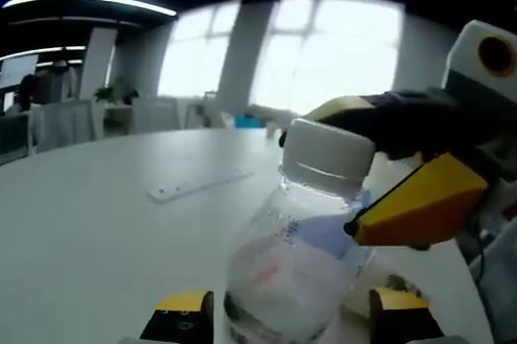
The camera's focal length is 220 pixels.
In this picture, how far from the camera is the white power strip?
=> around 0.43 m
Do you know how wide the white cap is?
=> around 0.02 m
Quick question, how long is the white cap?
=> around 0.03 m
